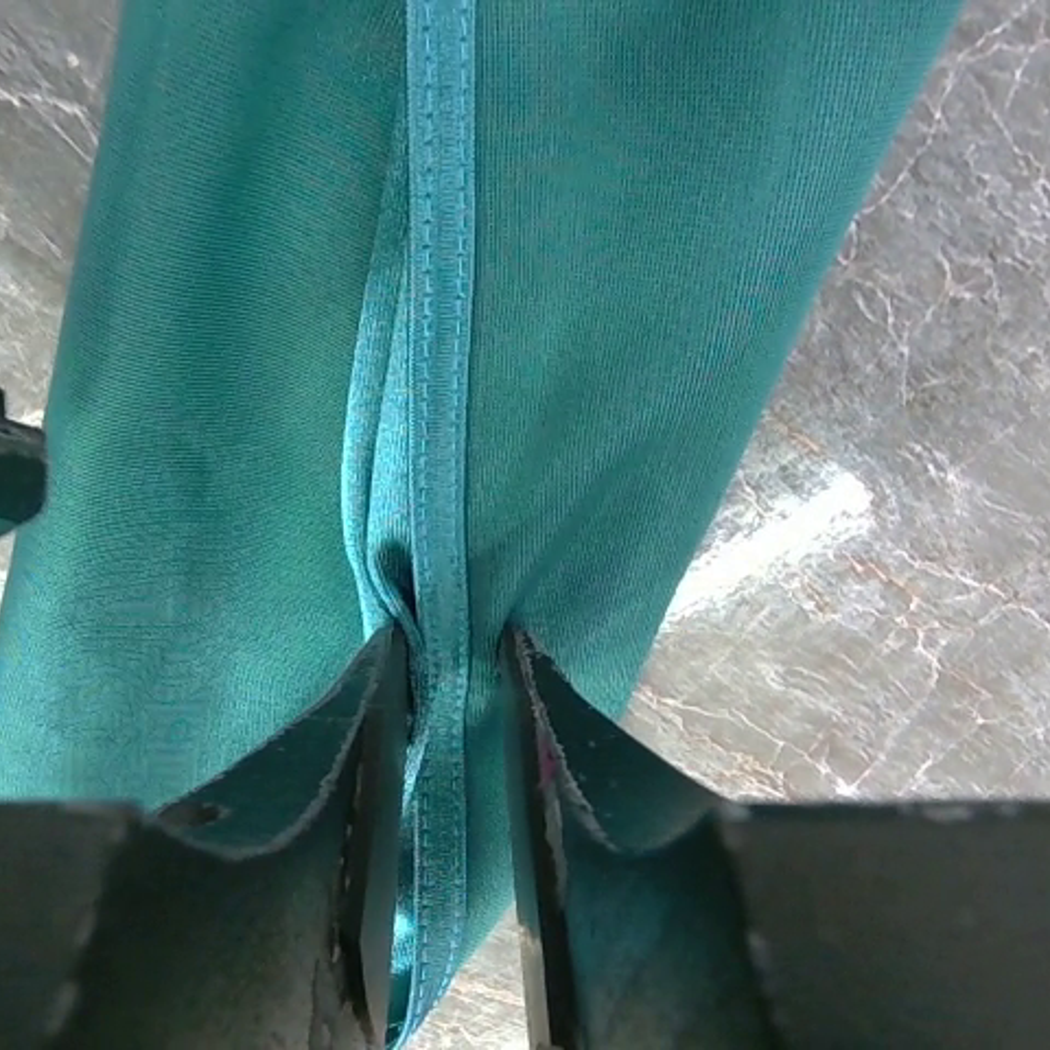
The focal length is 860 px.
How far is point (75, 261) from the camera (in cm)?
12.7
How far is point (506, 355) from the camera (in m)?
0.126
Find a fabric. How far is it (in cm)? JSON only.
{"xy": [447, 278], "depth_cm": 12.0}
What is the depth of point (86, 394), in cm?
13.3
